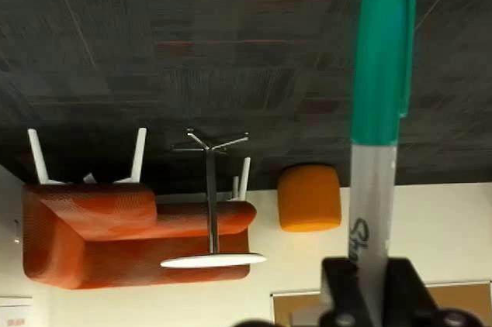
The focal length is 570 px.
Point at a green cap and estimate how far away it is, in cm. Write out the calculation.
Location: (382, 70)
Endpoints: (356, 46), (412, 51)
Size in pixels = sqrt((412 - 356)**2 + (51 - 46)**2) = 56 px
Real size ~ 1.4 cm
Distance = focal length * real size / size in pixels = 570 * 1.4 / 56 = 14.2 cm
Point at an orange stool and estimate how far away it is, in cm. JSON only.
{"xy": [306, 182], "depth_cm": 422.6}
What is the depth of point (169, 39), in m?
2.12
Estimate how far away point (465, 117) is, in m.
3.31
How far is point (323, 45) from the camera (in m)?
2.25
